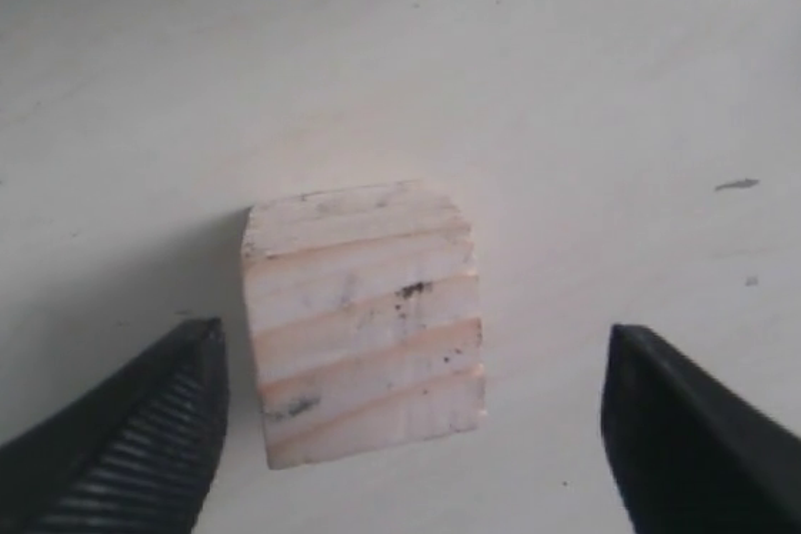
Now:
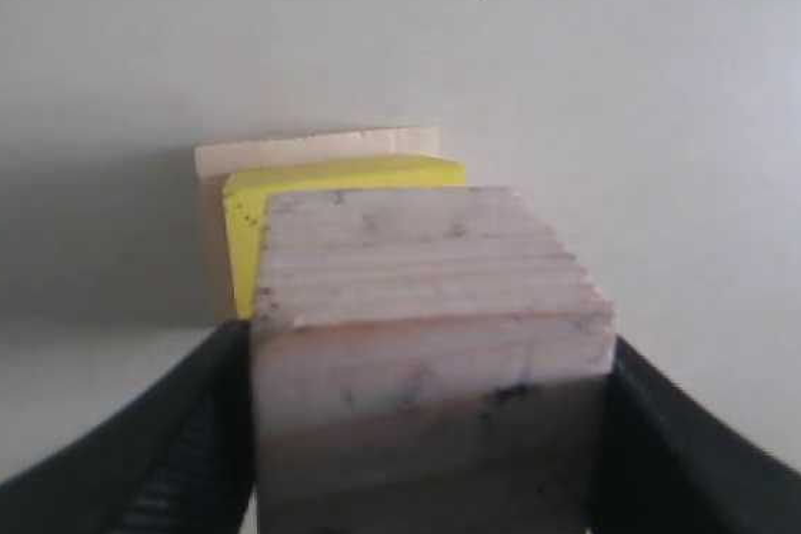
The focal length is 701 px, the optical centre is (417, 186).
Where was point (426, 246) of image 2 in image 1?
moved
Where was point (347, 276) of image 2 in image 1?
moved
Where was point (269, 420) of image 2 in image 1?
moved
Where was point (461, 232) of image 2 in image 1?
moved
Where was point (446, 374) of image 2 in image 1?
moved
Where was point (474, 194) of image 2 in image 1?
moved
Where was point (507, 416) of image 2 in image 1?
on the gripper
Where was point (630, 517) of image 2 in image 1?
on the gripper
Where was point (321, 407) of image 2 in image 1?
moved
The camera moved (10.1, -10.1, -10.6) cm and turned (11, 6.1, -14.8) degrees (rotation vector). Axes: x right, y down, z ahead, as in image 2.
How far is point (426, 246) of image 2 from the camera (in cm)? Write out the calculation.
Same point in image 1: it moved, so can't triangulate
Depth by eye ≈ 11.1 cm
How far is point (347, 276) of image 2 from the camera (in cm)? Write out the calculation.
Same point in image 1: it moved, so can't triangulate
Depth by eye ≈ 10.0 cm
